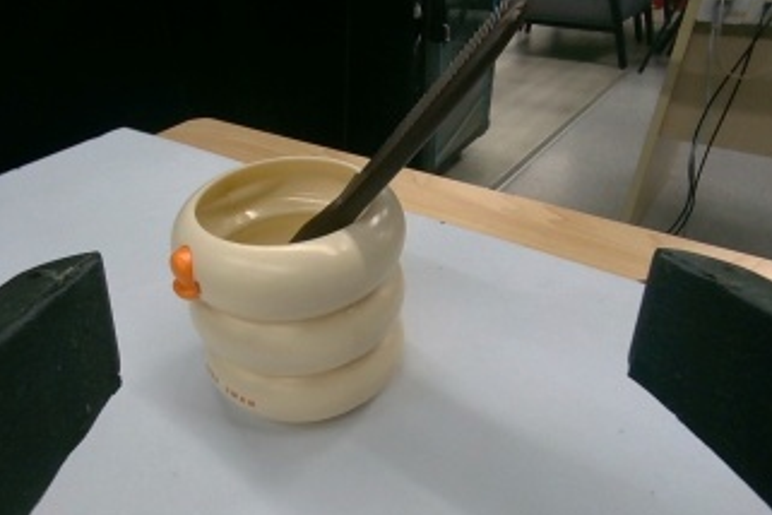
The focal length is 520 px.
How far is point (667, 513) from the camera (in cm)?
20.6
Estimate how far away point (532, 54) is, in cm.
318.8
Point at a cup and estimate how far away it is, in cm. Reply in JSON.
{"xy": [292, 302], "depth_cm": 20.0}
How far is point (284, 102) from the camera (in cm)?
147.4
